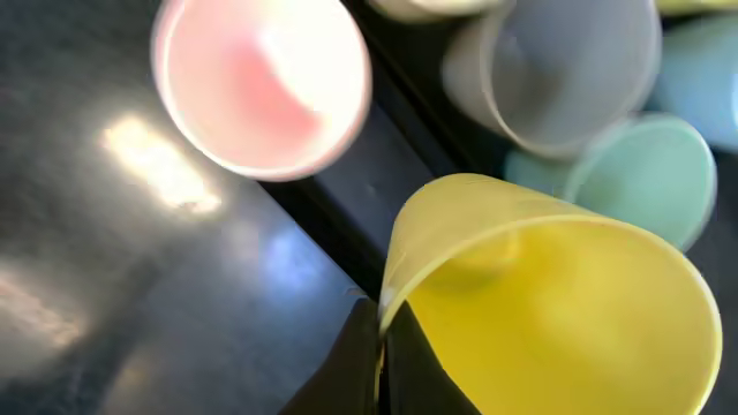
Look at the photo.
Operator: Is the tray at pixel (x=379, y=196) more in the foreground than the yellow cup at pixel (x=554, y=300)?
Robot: No.
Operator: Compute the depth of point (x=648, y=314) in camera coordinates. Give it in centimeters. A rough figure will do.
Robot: 10 centimeters.
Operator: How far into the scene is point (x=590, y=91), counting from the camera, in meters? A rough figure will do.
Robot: 0.18 meters.
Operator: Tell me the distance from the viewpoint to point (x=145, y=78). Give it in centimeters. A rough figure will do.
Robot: 21 centimeters.
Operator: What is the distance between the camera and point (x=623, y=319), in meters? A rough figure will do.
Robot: 0.11 meters.
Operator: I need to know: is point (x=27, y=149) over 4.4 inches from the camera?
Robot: Yes.
